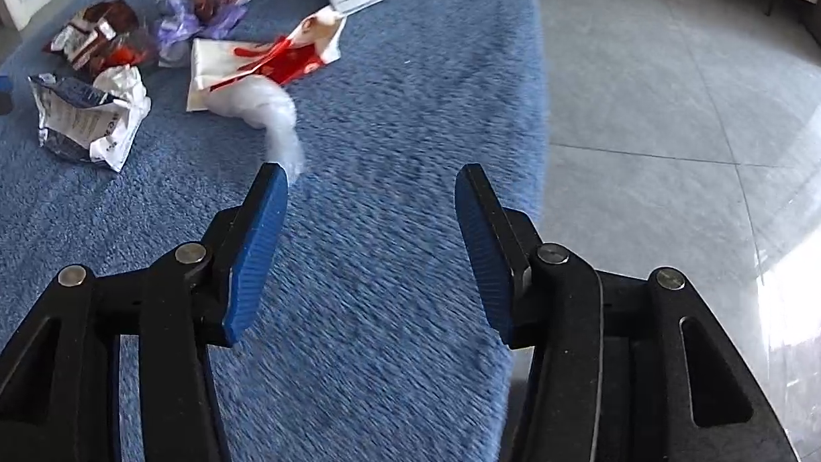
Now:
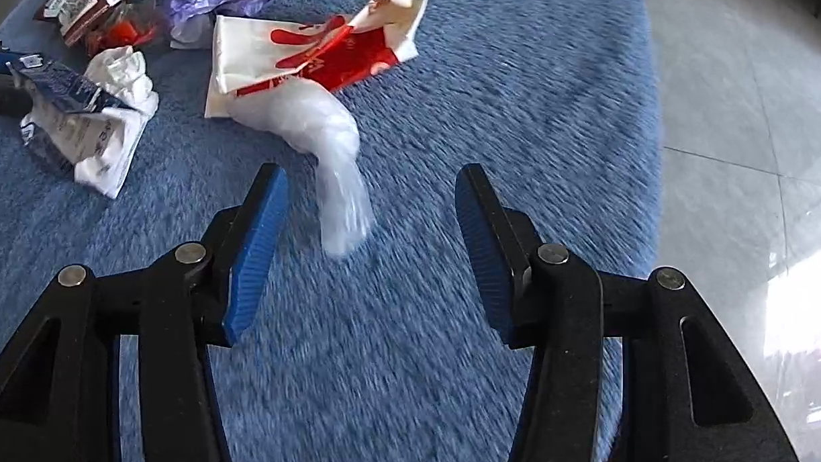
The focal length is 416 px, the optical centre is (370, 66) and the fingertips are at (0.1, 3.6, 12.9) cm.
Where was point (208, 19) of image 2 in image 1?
[187, 44]
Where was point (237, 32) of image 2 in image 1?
[209, 49]
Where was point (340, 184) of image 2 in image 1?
[281, 143]
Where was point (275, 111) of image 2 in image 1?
[236, 97]
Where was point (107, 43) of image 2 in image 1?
[108, 64]
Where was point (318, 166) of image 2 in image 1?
[266, 133]
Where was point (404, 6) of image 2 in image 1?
[329, 24]
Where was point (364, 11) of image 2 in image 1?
[298, 28]
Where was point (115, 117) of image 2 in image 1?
[122, 106]
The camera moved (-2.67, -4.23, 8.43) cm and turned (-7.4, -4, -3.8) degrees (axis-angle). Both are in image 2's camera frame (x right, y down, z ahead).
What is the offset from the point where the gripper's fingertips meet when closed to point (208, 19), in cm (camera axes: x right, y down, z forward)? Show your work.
In image 1: (187, 44)
Lens distortion: small
With the camera's turn undone = (187, 44) rotated by (7.4, 4, 3.8) degrees = (222, -20)
Shift in y = -20 - 19 = -39 px
Pixels from centre = -20 - 66 = -86 px
Depth = (focal length * move down - pixels from centre * move ahead) / shift = (416 * (-4.23) - (-86) * 8.43) / (-39) = (-1759.68 - (-724.98)) / (-39) = -1034.7 / (-39) = 26.5 cm
Right of the camera ~ -11.0 cm
Down from the camera ~ -3.2 cm
From the fingertips = (right, down, depth) - fingertips = (-11.0, -3.2, 26.5) - (0.1, 3.6, 12.9) = (-11.1, -6.8, 13.6) cm
Is that point where the fingertips would close? no
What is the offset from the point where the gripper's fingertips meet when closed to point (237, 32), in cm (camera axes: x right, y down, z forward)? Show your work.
In image 1: (209, 49)
Lens distortion: small
With the camera's turn undone = (209, 49) rotated by (7.4, 4, 3.8) degrees = (243, -14)
Shift in y = -14 - 32 = -46 px
Pixels from centre = -14 - 66 = -80 px
Depth = (focal length * move down - pixels from centre * move ahead) / shift = (416 * (-4.23) - (-80) * 8.43) / (-46) = (-1759.68 - (-674.4)) / (-46) = -1085.28 / (-46) = 23.6 cm
Right of the camera ~ -7.9 cm
Down from the camera ~ -2.0 cm
From the fingertips = (right, down, depth) - fingertips = (-7.9, -2.0, 23.6) - (0.1, 3.6, 12.9) = (-8.0, -5.6, 10.7) cm
Is that point where the fingertips would close? no
